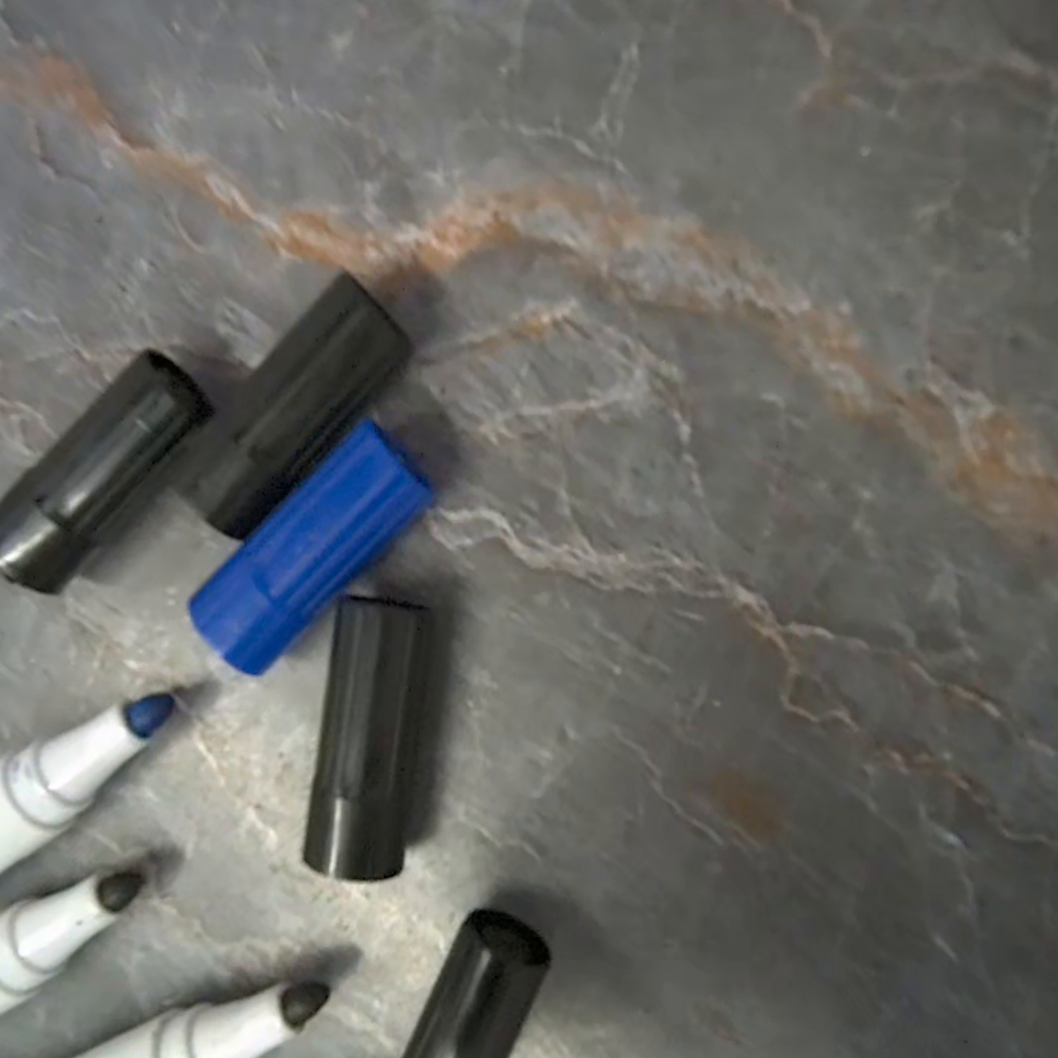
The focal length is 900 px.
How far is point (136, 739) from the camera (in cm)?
12.8
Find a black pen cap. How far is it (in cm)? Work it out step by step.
Position in the image: (93, 482)
Edges: (2, 573), (190, 377)
Size in the image = sqrt((190 - 2)^2 + (573 - 377)^2) = 272 px
True size: about 3.6 cm
Distance from the camera = focal length * true size / size in the image = 900 * 3.6 / 272 = 11.9 cm
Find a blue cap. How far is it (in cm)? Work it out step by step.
Position in the image: (361, 498)
Edges: (213, 647), (401, 457)
Size in the image = sqrt((401 - 213)^2 + (647 - 457)^2) = 267 px
True size: about 3.4 cm
Distance from the camera = focal length * true size / size in the image = 900 * 3.4 / 267 = 11.5 cm
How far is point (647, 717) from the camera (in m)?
0.121
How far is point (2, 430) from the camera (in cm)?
13.8
